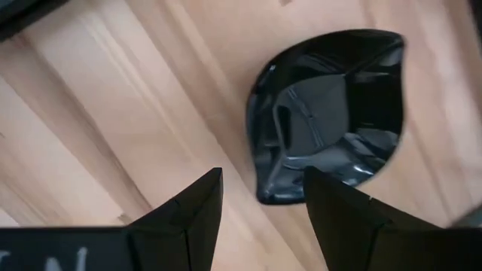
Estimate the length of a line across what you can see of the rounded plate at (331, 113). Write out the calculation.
True size ≈ 8.0 cm
Edges: (246, 117), (403, 117)
Size in the image = 403 - 246 = 157 px
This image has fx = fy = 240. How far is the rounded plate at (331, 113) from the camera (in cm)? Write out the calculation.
Distance = focal length * true size / size in the image = 240 * 8.0 / 157 = 12.2 cm
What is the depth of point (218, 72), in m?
0.128
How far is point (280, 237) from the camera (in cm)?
16.1
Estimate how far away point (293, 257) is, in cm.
16.7
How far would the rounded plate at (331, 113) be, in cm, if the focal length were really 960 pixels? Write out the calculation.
Distance = focal length * true size / size in the image = 960 * 8.0 / 157 = 48.9 cm
